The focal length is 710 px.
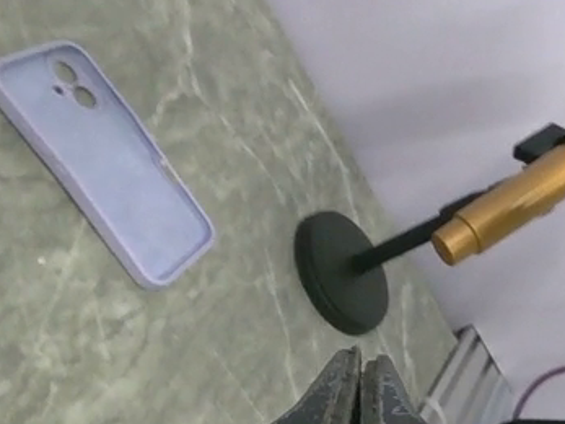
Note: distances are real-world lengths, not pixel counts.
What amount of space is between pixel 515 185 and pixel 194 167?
22.4 centimetres

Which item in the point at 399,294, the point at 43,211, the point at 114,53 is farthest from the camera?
the point at 399,294

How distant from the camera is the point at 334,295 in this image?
554 mm

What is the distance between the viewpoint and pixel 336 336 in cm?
55.5

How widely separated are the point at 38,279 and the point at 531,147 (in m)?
0.333

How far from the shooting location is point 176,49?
22.20 inches

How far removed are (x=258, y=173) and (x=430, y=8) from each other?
25.1 cm

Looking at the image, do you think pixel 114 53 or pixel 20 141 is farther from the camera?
pixel 114 53

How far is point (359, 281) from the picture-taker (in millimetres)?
586

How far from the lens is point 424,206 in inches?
29.03

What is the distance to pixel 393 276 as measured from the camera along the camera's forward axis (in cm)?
66.9

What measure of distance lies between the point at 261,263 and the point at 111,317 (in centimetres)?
14.5

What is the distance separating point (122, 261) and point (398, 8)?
404 millimetres

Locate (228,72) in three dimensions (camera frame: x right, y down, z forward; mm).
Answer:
(-41, -113, 606)

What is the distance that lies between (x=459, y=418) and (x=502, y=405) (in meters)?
0.109

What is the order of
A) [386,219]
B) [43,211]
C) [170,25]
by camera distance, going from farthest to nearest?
[386,219] → [170,25] → [43,211]

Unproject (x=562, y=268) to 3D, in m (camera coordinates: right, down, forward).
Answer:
(0.286, 0.056, 0.685)

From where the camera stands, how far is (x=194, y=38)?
0.589 m

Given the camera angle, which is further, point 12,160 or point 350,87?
point 350,87

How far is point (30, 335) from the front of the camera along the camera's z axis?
36.4 centimetres

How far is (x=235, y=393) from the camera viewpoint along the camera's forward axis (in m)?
0.447

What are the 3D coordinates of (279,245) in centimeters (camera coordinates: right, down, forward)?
(-0.1, 2.6, 55.2)

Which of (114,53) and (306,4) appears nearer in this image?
(114,53)
